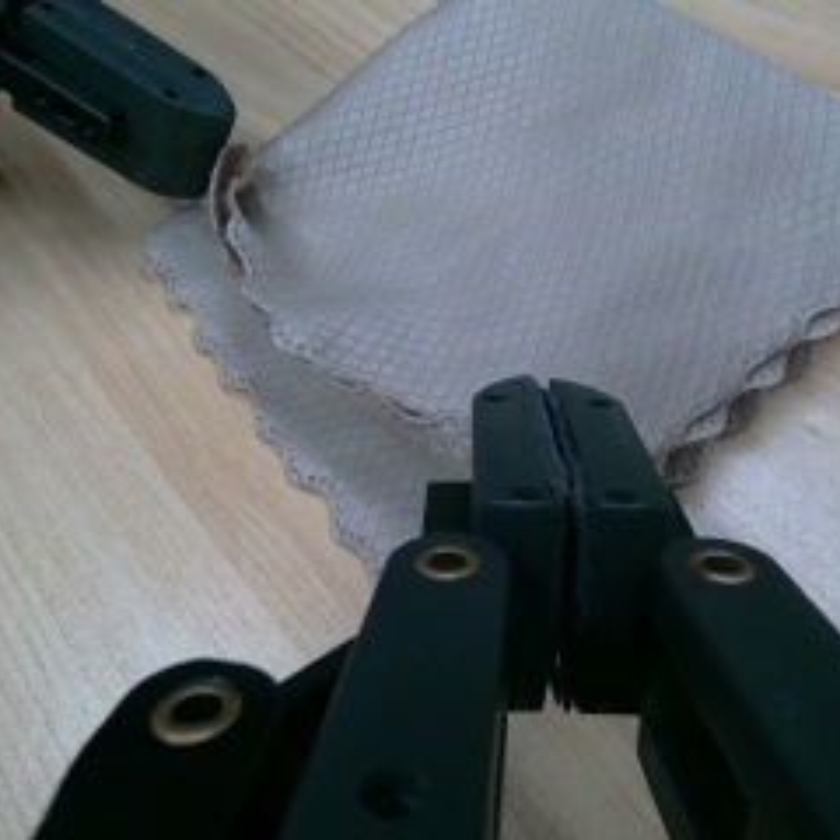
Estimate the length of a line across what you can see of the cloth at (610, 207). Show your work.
True span ≈ 12.7 cm
Edge pixels: (274, 444), (795, 77)
Apparent span = √((795 - 274)² + (444 - 77)²) = 637 px
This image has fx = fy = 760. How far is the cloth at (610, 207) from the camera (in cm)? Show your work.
Distance from the camera = focal length · true span / apparent span = 760 · 12.7 / 637 = 15.2 cm
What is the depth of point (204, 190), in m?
0.166
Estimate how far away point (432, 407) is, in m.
0.125
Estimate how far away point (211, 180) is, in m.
0.163
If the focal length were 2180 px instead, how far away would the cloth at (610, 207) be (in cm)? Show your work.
Distance from the camera = focal length · true span / apparent span = 2180 · 12.7 / 637 = 43.5 cm
